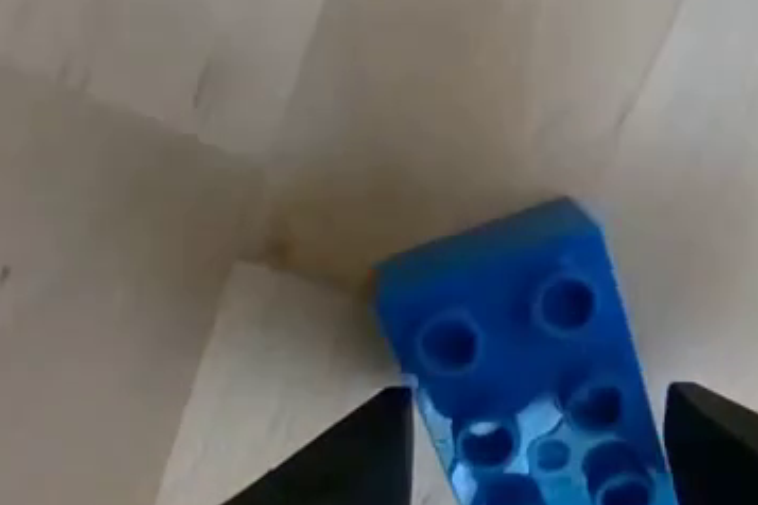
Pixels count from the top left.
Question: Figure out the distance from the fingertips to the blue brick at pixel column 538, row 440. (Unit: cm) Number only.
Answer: 0.4

